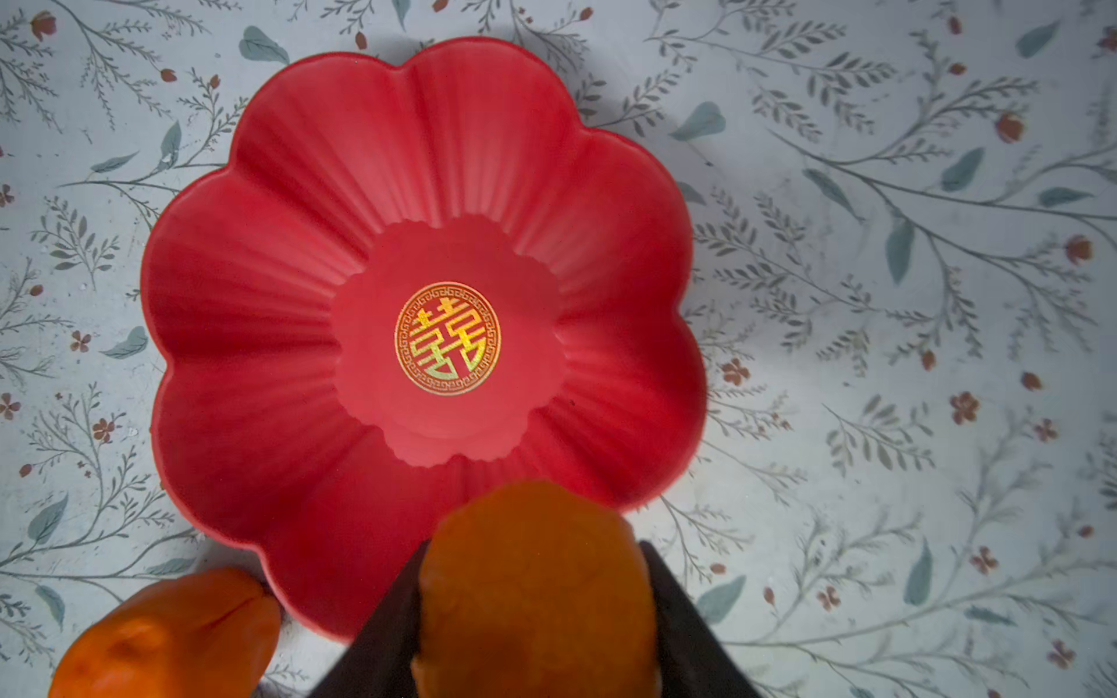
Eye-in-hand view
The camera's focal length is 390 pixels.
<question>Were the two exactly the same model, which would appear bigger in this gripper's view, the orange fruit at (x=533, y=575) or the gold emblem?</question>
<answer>the orange fruit</answer>
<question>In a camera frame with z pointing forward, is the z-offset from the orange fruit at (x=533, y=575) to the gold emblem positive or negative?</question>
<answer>positive</answer>
